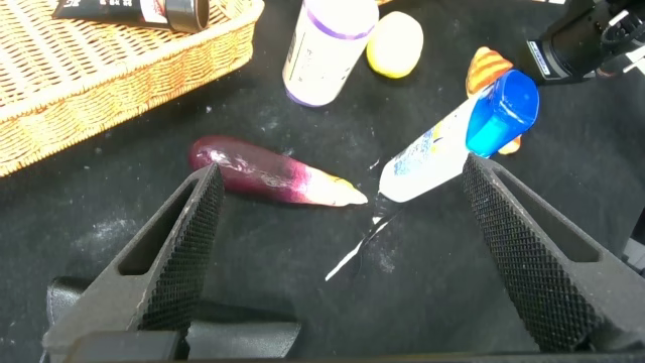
As a shutter curtain closes across the frame starting from the left, which is hidden last, the eggplant or the blue cap located at 507,106?
the blue cap
If the photo were cut along a vertical line running between the eggplant and the blue cap located at 507,106, which piece would hold the eggplant, the right or left one?
left
